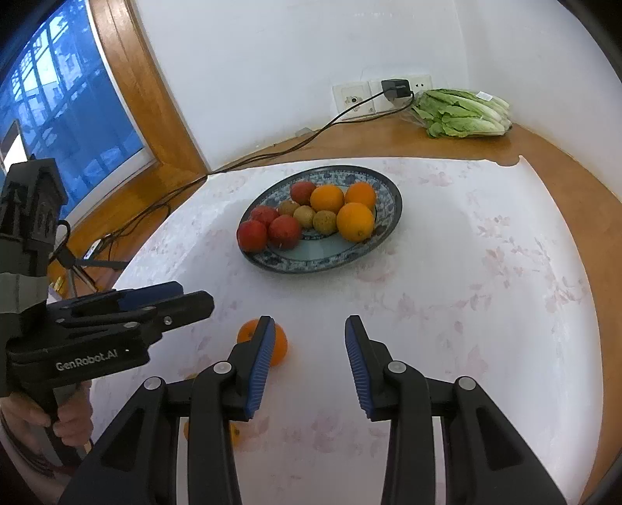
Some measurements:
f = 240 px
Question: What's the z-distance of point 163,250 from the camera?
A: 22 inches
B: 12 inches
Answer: B

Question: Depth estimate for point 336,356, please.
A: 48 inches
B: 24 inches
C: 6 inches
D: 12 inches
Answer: C

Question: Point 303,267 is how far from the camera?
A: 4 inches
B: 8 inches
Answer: B

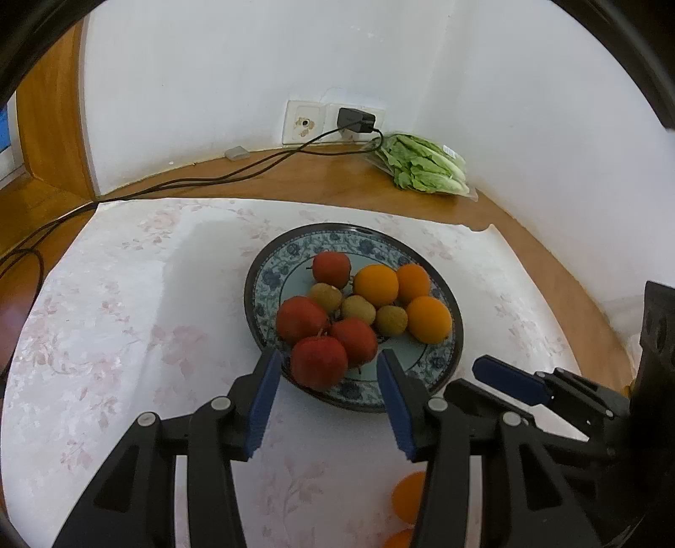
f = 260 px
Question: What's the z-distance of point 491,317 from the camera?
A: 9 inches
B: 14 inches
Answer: A

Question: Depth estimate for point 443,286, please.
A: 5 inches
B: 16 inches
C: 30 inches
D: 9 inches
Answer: D

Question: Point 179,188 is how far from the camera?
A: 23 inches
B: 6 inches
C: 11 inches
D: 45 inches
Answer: C

